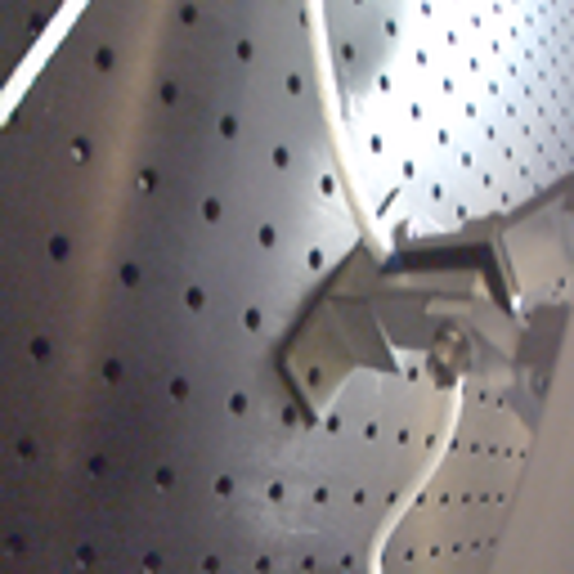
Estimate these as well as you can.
Work out how much farther the surface at 284,298 lies from the camera than the surface at 38,446 does.
[1] 2.7 cm
[2] 5.5 cm
[3] 11.3 cm
[4] 23.3 cm
Answer: [2] 5.5 cm
From where this photo was taken, how far away is the surface at 127,244?
[1] 14.9 cm
[2] 6.9 cm
Answer: [1] 14.9 cm
Measure the surface at 221,163 to the surface at 284,298, straight line.
[1] 4.7 cm
[2] 9.7 cm
Answer: [1] 4.7 cm
Looking at this photo, is the surface at 221,163 or the surface at 51,199 farther from where the picture was taken?
[1] the surface at 221,163
[2] the surface at 51,199
Answer: [1] the surface at 221,163
